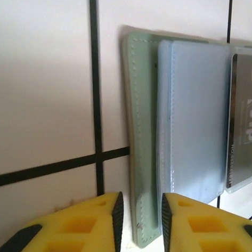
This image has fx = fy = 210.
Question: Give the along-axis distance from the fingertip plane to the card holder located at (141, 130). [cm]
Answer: 1.6 cm

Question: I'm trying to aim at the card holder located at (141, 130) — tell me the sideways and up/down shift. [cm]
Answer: 0.1 cm left; 2.8 cm up

